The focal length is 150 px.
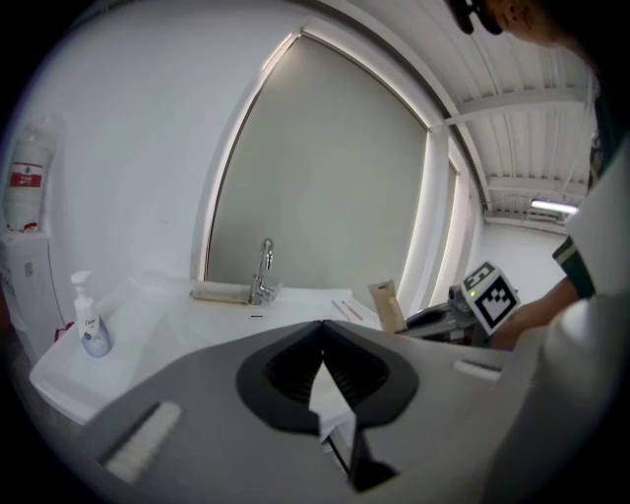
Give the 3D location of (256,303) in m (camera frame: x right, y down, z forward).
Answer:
(-0.224, 0.192, 0.506)

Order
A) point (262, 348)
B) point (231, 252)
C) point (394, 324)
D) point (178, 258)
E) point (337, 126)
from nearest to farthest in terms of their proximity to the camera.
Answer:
point (262, 348), point (394, 324), point (178, 258), point (231, 252), point (337, 126)

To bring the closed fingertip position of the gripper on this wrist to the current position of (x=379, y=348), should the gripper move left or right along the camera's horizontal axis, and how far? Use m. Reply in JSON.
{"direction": "right", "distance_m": 0.022}

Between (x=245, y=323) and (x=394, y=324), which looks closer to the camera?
(x=394, y=324)

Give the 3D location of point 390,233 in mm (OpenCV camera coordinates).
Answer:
(576, -141, 1101)

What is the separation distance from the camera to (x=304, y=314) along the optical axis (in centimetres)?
58.0

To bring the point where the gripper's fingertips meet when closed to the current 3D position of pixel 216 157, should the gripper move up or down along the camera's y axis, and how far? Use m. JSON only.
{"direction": "up", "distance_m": 0.403}

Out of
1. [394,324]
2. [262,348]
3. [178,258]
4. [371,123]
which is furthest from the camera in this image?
[371,123]

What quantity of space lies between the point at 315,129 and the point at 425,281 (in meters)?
1.544

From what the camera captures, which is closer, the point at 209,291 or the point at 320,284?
the point at 209,291

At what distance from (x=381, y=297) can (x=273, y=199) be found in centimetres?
63.3

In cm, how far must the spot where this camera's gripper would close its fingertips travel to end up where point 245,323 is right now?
46.4

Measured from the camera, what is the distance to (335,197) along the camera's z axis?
0.816 m

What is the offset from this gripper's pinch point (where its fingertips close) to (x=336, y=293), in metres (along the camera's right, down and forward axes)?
(0.091, 0.172, 0.656)

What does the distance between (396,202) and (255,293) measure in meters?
1.163

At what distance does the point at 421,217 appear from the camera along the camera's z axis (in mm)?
1245

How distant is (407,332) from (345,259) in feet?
2.431

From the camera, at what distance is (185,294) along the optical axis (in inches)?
15.34

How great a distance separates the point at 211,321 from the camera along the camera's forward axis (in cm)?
39.4

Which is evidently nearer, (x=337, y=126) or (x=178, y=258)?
(x=178, y=258)

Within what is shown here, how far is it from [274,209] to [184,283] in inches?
19.25

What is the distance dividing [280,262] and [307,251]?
0.159m

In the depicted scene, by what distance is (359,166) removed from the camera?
2.801ft

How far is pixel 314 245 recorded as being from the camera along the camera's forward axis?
81.3 cm

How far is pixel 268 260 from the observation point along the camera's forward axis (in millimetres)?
389

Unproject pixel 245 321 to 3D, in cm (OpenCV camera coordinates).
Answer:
(-24.5, 23.9, 45.0)

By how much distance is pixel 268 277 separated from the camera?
72.6 cm
